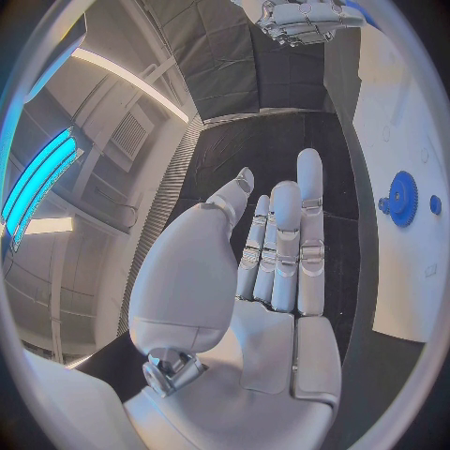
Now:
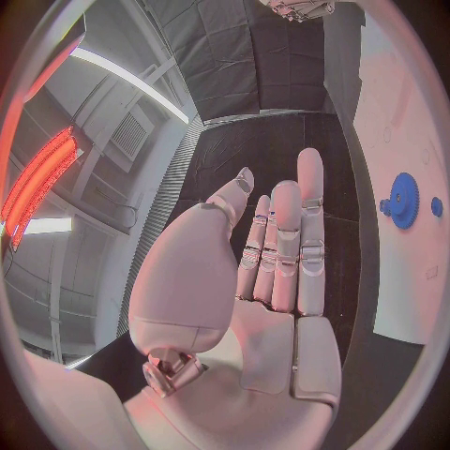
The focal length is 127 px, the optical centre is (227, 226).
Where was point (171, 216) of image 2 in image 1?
[171, 215]
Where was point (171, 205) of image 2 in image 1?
[170, 204]
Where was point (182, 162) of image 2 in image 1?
[182, 161]
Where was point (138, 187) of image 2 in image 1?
[138, 187]
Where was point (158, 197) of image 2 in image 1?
[158, 196]
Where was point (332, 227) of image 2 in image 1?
[331, 226]
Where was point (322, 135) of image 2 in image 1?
[322, 134]
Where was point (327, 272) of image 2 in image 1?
[327, 271]
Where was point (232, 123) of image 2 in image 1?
[232, 122]
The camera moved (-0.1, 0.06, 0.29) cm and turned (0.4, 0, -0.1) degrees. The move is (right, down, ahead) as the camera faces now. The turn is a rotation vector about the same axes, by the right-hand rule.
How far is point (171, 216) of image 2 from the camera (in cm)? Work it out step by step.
Same point in image 1: (171, 215)
Lens distortion: small
With the camera's turn undone = (171, 215) rotated by (-0.4, 0, 0.1) degrees = (171, 216)
Disparity in x = 171 - 171 = 0 px, too small to triangulate
Estimated depth ≈ 99.2 cm
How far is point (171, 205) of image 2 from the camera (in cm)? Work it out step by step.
Same point in image 1: (170, 204)
Lens distortion: small
With the camera's turn undone = (170, 204) rotated by (-0.4, 0, 0.1) degrees = (170, 205)
Disparity in x = 170 - 171 = -1 px, too small to triangulate
Estimated depth ≈ 104.5 cm
